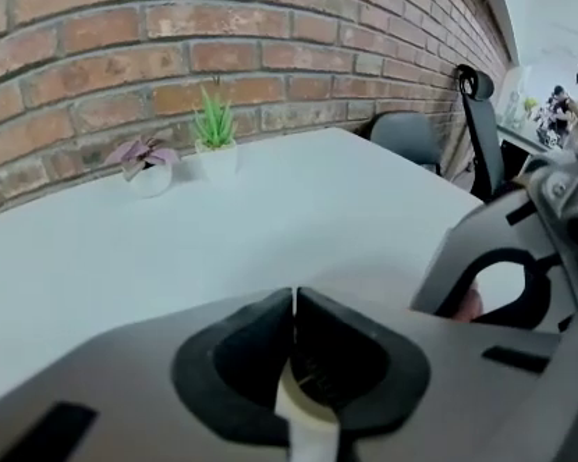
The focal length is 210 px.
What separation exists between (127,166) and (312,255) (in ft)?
0.701

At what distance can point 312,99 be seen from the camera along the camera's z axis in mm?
383

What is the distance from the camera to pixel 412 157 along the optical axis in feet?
1.869

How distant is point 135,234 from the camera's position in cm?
19.8

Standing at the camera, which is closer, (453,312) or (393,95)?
(453,312)

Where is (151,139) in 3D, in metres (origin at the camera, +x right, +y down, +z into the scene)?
(-0.165, -0.101, 0.206)

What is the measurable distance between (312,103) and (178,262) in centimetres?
39.6

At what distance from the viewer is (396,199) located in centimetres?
26.4

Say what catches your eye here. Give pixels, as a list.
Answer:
- brick wall [123,2]

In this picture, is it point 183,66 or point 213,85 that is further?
point 213,85

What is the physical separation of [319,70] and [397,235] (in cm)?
35.9

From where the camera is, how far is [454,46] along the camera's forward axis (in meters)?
0.518

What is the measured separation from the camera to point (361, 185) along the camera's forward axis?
0.935 ft

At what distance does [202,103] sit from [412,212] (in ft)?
1.156

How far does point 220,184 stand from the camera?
0.882ft

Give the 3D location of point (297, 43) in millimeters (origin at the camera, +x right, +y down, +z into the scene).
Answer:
(15, -335, 283)

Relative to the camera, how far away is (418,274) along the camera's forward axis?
0.183m

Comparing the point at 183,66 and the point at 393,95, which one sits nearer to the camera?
the point at 183,66
